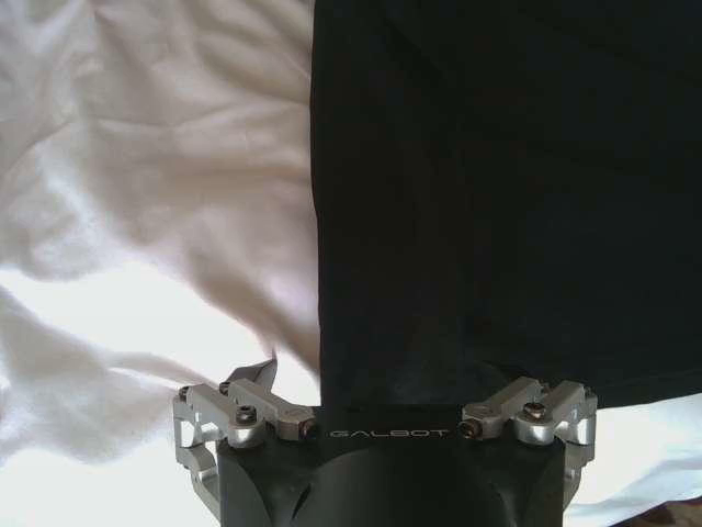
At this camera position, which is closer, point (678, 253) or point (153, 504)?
point (153, 504)

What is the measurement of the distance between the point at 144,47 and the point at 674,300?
0.377 metres

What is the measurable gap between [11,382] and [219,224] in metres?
0.129

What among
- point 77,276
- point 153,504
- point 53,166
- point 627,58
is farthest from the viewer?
point 627,58

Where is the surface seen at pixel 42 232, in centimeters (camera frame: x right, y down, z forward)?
(-17.6, -2.2, 24.2)

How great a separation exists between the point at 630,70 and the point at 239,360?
31.4 centimetres

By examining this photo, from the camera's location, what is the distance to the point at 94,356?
0.717ft

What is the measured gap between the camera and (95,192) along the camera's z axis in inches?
9.76

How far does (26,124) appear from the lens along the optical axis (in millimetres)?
302

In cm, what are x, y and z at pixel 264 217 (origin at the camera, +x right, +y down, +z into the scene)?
(-4.9, -2.9, 24.2)

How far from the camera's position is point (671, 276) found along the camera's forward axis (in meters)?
0.247

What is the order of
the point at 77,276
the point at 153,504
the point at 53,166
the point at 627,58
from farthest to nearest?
the point at 627,58 → the point at 53,166 → the point at 77,276 → the point at 153,504

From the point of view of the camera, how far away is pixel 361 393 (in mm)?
215

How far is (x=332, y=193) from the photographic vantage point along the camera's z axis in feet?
0.804

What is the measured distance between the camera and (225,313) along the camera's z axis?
0.225 meters

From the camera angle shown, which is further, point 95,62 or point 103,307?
point 95,62

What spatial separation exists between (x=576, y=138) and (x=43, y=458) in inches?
13.32

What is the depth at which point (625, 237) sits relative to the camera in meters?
0.250

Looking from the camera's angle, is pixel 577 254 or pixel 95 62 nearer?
pixel 577 254

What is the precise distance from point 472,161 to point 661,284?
12.9 centimetres

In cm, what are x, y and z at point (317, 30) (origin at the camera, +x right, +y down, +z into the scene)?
(-2.4, -16.4, 29.3)

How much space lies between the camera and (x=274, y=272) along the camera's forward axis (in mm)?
231

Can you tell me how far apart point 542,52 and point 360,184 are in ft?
0.520
